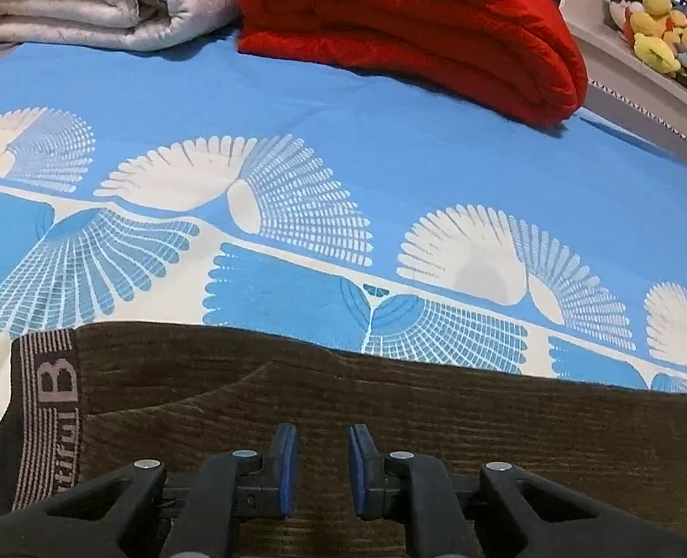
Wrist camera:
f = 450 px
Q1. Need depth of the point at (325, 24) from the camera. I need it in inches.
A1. It's roughly 23.6in from the lens.

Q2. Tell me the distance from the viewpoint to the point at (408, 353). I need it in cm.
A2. It's roughly 33.5cm from the lens.

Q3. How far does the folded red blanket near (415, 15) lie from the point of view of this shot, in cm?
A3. Roughly 55.6cm.

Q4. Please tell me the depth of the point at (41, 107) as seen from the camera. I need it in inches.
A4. 18.2in, roughly.

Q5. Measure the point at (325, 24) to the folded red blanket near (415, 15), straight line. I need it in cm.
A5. The distance is about 13.4cm.

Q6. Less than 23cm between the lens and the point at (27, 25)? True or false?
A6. false

